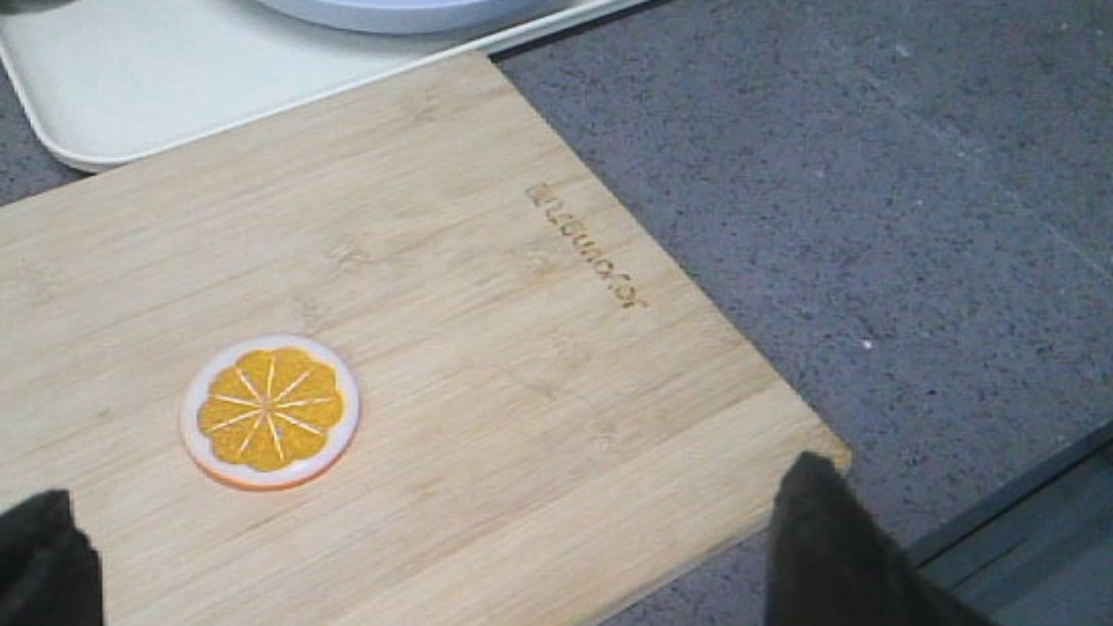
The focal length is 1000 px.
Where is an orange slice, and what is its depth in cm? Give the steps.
Position in the image: (269, 410)
Edges: (181, 412), (359, 412)
Apparent span = 359 - 181 = 178 px
Real span ≈ 5.7 cm
Depth = focal length · real span / apparent span = 1000 · 5.7 / 178 = 32.0 cm
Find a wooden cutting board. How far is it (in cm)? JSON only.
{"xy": [573, 430], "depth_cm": 32.7}
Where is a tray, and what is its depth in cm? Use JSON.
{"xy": [152, 60], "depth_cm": 44.8}
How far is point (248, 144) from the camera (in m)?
0.401
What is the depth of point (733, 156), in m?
0.425
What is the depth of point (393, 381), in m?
0.336
